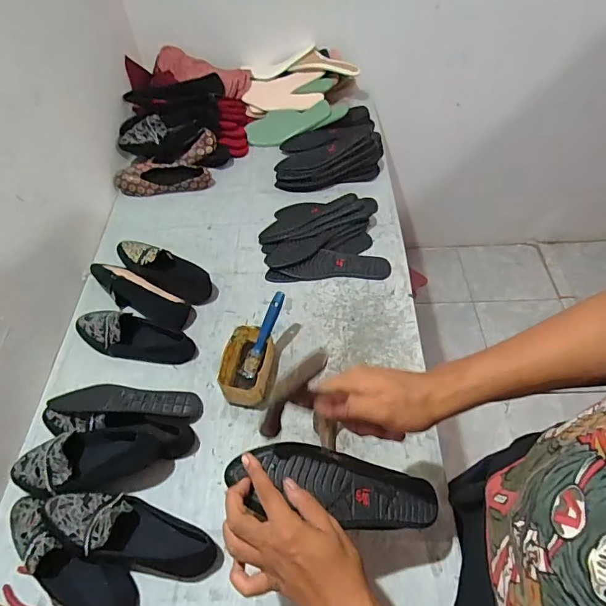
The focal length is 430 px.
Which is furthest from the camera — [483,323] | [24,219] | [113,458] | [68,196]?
[483,323]

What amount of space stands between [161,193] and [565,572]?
1.07m

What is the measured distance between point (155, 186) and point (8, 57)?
1.293 feet

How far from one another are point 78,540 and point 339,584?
1.258 feet

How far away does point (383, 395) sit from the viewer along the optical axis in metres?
0.41

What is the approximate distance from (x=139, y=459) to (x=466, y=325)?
4.701 feet

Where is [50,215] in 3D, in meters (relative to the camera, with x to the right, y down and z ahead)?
(-0.488, -0.170, 0.831)

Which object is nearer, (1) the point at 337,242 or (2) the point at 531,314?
(1) the point at 337,242

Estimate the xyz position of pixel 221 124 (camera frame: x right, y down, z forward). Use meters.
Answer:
(-0.222, -0.487, 1.174)

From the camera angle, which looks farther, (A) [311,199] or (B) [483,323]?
(B) [483,323]

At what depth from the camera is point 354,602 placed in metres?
0.38

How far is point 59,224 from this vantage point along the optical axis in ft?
2.82

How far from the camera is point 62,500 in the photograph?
0.61 m

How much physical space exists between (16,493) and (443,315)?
154.6 cm

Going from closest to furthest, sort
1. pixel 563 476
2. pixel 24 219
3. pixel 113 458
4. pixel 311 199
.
pixel 563 476 → pixel 113 458 → pixel 24 219 → pixel 311 199

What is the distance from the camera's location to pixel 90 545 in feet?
1.85

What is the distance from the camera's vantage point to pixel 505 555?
0.34 metres

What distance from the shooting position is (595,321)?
40.2 centimetres

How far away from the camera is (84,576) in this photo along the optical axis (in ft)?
1.92

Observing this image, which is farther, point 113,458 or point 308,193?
point 308,193

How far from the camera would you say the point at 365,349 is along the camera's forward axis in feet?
2.60

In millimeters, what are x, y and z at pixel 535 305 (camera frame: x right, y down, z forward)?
(978, 9, 1808)

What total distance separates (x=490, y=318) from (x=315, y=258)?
1149mm
